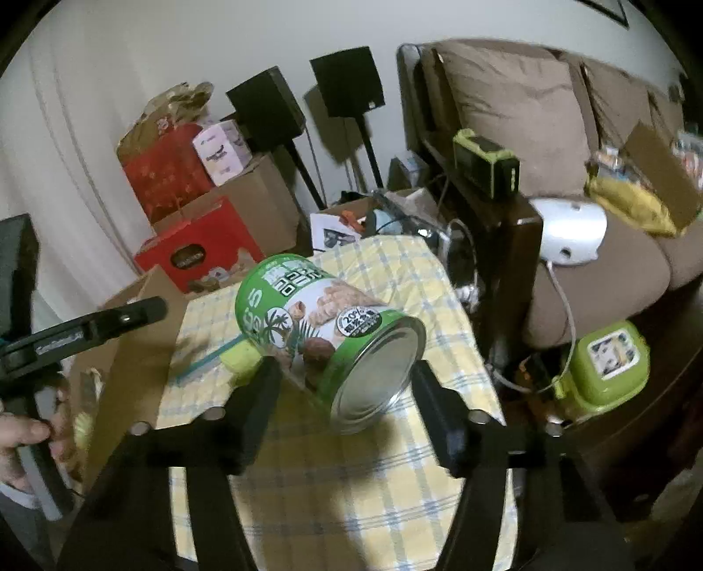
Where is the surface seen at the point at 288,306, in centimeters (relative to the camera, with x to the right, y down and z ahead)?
(-4.1, 1.1, 19.2)

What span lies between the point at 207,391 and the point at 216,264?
1.504 ft

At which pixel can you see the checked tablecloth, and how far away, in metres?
(352, 483), 0.174 metres

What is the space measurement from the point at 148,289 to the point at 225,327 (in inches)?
5.46

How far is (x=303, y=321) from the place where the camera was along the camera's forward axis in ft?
0.584

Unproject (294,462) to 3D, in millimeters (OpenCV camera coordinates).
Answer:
(-44, 149, 199)

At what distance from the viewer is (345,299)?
0.182 m

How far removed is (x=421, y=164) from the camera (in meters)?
0.781

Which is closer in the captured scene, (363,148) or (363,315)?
(363,315)

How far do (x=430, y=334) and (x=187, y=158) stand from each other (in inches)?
27.39

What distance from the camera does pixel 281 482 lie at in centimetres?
18.6

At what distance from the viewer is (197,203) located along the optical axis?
0.617 metres

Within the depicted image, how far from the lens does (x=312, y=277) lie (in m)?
0.210

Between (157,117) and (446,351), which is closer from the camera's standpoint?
(446,351)

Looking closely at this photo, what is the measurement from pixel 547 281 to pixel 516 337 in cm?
14.5

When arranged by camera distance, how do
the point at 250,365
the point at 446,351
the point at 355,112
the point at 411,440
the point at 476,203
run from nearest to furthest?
the point at 411,440 → the point at 446,351 → the point at 250,365 → the point at 476,203 → the point at 355,112

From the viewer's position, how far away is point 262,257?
742 millimetres

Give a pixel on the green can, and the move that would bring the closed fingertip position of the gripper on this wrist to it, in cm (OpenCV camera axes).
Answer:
(327, 338), offset (-1.1, -0.8, 3.3)

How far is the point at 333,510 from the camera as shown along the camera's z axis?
16.0cm
